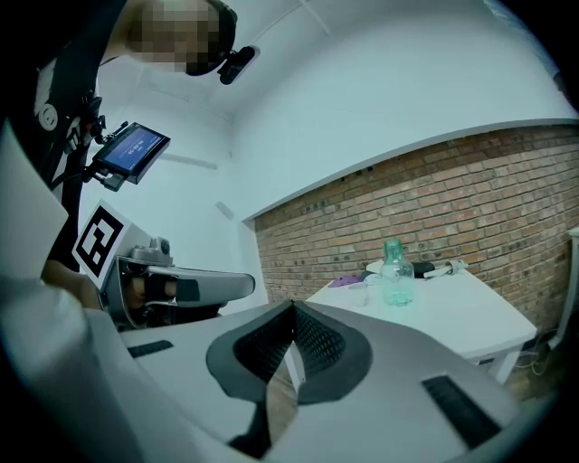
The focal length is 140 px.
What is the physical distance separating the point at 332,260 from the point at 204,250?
115.4 centimetres

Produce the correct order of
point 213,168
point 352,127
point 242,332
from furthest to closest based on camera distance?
1. point 213,168
2. point 352,127
3. point 242,332

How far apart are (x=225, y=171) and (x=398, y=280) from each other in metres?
1.821

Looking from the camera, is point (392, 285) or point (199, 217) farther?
point (199, 217)

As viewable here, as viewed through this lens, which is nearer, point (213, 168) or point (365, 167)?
point (365, 167)

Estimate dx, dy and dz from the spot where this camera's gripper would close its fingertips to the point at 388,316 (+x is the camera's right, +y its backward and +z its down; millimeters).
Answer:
(311, -243, 216)

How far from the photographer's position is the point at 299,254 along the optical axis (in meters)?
1.093

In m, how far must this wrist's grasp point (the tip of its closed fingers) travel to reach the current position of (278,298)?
1.324

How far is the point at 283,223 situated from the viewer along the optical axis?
1202 mm

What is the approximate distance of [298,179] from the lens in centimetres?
90.4

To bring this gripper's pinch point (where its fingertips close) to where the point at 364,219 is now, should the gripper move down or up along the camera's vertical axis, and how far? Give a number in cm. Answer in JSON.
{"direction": "up", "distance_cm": 13.9}

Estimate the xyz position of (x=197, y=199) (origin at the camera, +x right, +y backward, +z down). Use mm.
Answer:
(-974, -1179, -341)

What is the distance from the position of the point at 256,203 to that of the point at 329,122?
87.7 centimetres

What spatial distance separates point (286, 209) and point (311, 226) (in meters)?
0.301

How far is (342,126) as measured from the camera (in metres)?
0.682

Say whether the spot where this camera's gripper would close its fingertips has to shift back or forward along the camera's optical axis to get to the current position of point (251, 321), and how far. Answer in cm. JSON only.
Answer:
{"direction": "back", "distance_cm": 3.2}

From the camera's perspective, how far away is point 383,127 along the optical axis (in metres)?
0.542

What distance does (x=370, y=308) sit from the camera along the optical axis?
428 millimetres

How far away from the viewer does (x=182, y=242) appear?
3.338 ft

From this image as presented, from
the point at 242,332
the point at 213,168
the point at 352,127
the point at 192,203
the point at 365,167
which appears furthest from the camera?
the point at 213,168

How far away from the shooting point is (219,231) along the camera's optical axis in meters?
1.307

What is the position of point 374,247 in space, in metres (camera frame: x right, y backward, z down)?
(0.478, -0.741, 0.084)

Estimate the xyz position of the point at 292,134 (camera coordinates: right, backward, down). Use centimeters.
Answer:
(-1.5, -91.7, -76.7)

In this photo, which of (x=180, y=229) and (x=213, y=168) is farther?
(x=213, y=168)

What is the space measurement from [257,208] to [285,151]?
0.544 metres

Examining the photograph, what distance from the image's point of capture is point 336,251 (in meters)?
0.900

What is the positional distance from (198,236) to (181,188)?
0.506 m
